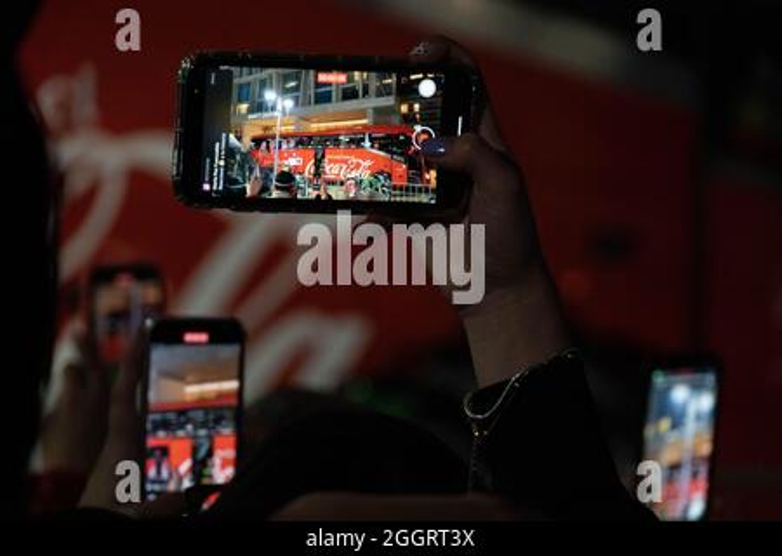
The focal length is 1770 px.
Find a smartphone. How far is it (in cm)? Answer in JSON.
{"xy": [317, 132], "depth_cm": 95.6}
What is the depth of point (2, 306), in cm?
64.2
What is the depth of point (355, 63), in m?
0.90
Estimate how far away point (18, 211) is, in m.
0.64
